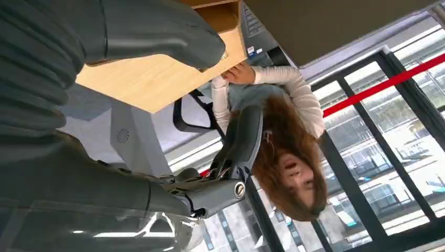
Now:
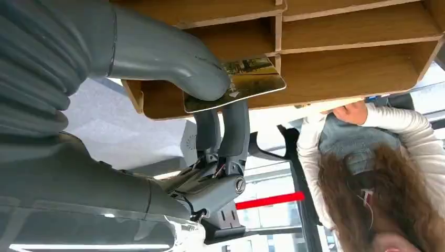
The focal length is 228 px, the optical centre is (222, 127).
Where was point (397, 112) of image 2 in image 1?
[277, 69]
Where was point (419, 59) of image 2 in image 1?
[236, 12]
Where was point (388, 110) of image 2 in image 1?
[270, 68]
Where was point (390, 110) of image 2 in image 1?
[272, 68]
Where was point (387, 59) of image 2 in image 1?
[222, 14]
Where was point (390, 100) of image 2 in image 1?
[271, 60]
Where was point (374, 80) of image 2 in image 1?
[217, 25]
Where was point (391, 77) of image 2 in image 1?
[225, 23]
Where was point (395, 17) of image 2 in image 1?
out of view
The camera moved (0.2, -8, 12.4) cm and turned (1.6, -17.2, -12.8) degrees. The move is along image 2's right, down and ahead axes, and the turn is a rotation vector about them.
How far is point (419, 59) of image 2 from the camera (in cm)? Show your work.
Match in image 1: (236, 12)
Lens distortion: small
Corrected for the turn = (236, 12) rotated by (-1.6, 17.2, 12.8) degrees = (334, 25)
Parallax in x = 334 - 419 = -85 px
Pixels from centre = 334 - 222 = 112 px
Depth = (focal length · move right - pixels from centre · move ahead) / parallax = (228 · 0.2 - 112 · 12.4) / (-85) = (45.6 - 1388.8) / (-85) = -1343.2 / (-85) = 15.8 cm
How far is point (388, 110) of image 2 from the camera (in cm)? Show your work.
Match in image 1: (270, 68)
Lens distortion: small
Corrected for the turn = (270, 68) rotated by (-1.6, 17.2, 12.8) degrees = (361, 89)
Parallax in x = 361 - 388 = -27 px
Pixels from centre = 361 - 222 = 139 px
Depth = (focal length · move right - pixels from centre · move ahead) / parallax = (228 · 0.2 - 139 · 12.4) / (-27) = (45.6 - 1723.6) / (-27) = -1678 / (-27) = 62.1 cm
